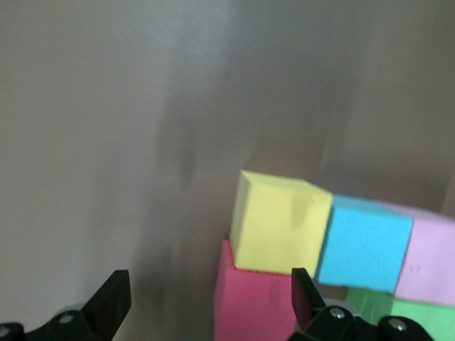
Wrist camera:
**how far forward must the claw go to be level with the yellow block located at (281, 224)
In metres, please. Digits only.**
0.030

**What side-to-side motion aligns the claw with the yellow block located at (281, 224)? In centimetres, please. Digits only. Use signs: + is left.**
-4.7

